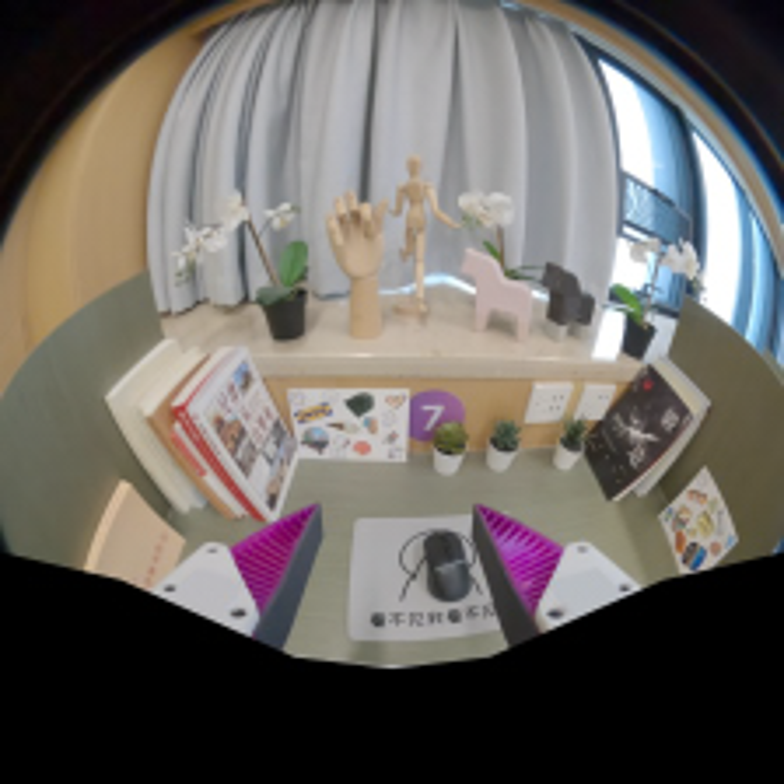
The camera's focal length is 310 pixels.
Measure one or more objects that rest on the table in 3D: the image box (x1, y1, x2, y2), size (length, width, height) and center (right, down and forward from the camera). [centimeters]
small potted succulent: [434, 420, 469, 476], [5.3, 3.8, 9.1], [10.1, 10.4, 52.0] cm
small potted succulent: [486, 420, 522, 472], [5.5, 3.8, 8.9], [19.7, 10.4, 52.3] cm

